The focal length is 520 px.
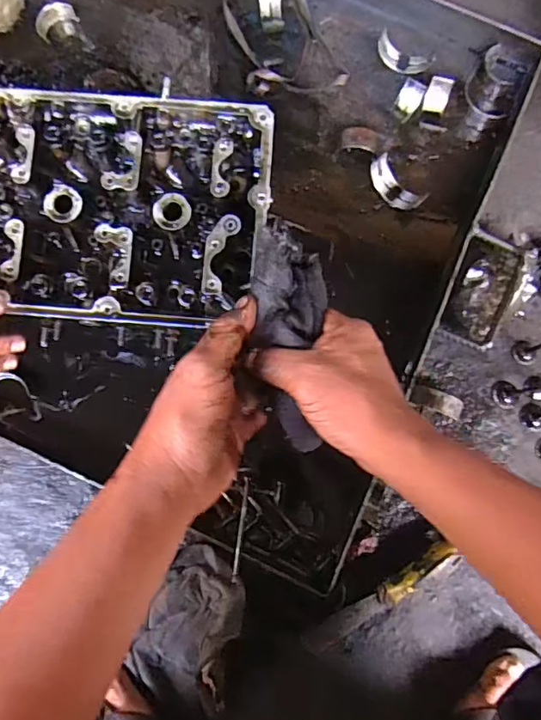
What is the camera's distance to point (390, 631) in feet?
1.85

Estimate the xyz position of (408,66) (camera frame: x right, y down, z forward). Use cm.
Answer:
(17.4, -37.0, 65.7)

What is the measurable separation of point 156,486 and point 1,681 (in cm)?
10.2

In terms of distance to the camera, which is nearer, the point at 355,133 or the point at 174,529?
the point at 174,529

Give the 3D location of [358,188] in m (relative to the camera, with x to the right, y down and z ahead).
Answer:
(0.106, -0.208, 0.632)

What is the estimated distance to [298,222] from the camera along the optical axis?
622 millimetres

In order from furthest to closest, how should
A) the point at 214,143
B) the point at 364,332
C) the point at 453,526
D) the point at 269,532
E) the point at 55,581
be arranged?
the point at 269,532, the point at 214,143, the point at 364,332, the point at 453,526, the point at 55,581

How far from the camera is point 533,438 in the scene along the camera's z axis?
60.1 centimetres

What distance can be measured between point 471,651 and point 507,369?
0.31 m

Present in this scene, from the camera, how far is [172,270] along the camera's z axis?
1.773 feet

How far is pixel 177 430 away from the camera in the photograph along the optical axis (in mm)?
280

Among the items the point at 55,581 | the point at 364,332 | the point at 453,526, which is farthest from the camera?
the point at 364,332

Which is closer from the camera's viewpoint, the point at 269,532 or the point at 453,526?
the point at 453,526

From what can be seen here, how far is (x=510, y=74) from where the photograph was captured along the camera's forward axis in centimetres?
64.9

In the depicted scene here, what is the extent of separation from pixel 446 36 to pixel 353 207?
0.836 feet

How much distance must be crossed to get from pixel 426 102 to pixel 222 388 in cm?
52.8

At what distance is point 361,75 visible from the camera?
658 mm

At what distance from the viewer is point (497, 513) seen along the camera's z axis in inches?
9.95

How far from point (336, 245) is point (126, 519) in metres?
0.45

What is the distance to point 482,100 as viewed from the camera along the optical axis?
66.9cm

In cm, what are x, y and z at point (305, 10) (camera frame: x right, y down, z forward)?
(4.5, -44.8, 66.8)

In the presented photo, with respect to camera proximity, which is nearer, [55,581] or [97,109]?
[55,581]

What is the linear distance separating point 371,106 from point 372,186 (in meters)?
0.11
